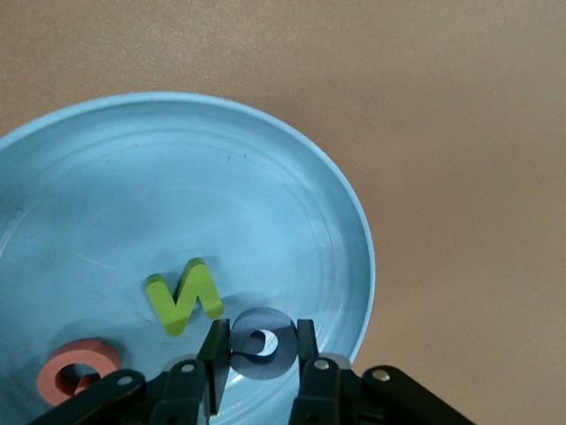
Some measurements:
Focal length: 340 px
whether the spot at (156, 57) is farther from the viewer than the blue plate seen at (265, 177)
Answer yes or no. no
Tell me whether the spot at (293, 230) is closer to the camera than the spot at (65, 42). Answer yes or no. no
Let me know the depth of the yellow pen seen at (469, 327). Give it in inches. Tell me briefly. This image doesn't seem to have a yellow pen in it.
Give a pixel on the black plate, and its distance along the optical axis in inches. I'd need a view that shows the black plate, and this one doesn't.
